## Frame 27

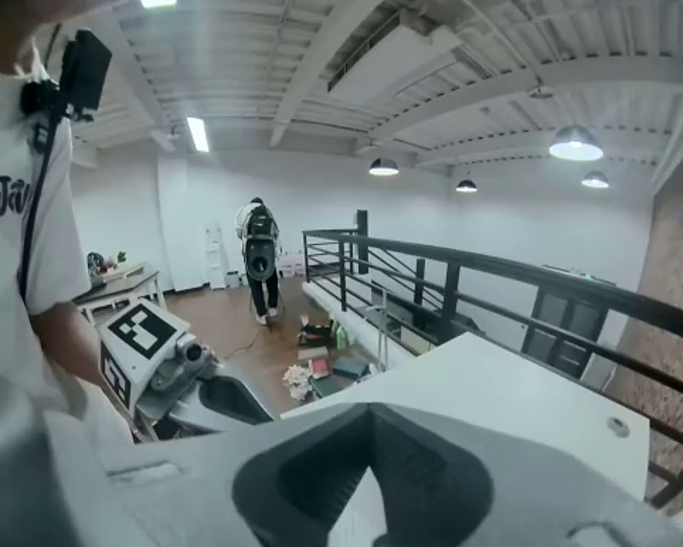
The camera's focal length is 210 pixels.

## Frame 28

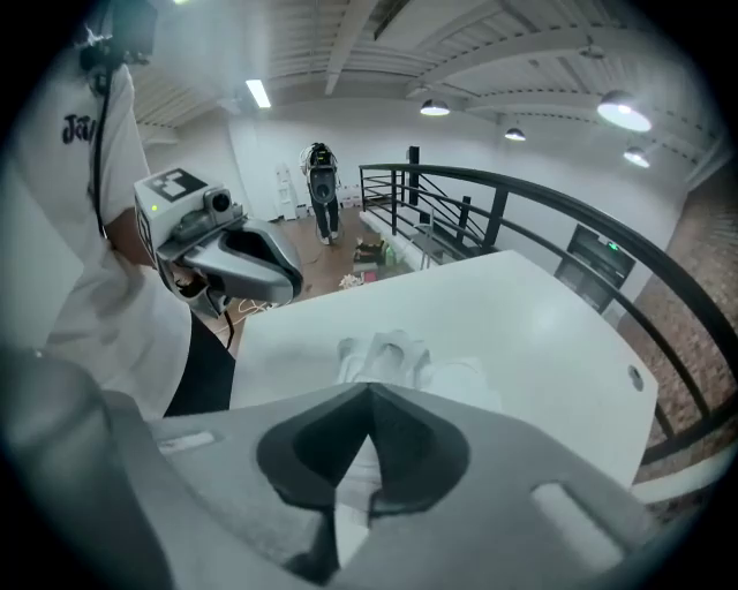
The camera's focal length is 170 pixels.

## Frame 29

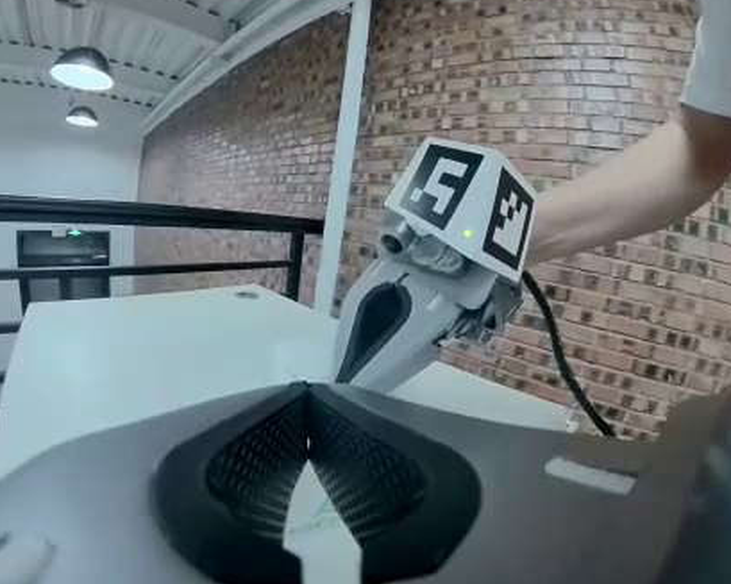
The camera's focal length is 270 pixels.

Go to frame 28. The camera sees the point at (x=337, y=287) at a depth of 174 centimeters.
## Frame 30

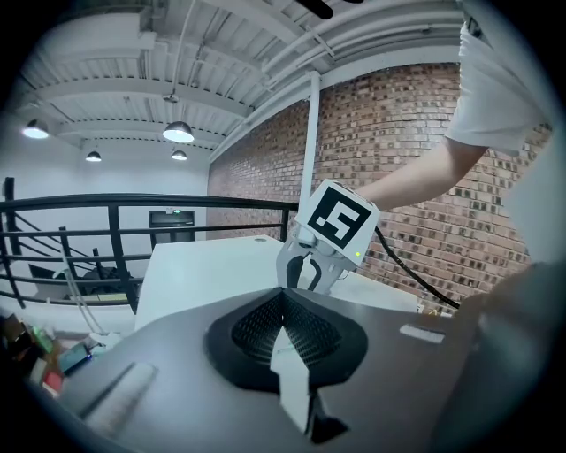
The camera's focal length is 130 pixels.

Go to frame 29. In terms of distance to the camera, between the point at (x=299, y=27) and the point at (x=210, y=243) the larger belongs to the point at (x=210, y=243).
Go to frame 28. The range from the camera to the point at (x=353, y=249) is 233 centimeters.
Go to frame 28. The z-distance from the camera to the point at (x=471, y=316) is 30 centimeters.
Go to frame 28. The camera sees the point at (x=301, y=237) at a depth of 275 centimeters.
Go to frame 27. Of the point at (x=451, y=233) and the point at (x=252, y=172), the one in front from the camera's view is the point at (x=252, y=172).
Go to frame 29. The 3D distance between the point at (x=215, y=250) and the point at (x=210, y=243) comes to 14 centimeters.
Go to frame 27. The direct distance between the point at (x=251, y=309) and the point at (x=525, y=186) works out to 616 centimeters.
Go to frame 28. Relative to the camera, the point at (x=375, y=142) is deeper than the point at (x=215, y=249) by 308 centimeters.
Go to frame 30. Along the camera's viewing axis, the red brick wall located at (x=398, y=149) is 74 centimeters out.
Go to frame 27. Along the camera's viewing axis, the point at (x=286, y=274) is 439 centimeters out.
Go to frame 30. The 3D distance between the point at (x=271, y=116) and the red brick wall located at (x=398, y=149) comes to 197 centimeters.
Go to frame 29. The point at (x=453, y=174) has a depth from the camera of 16 centimeters.
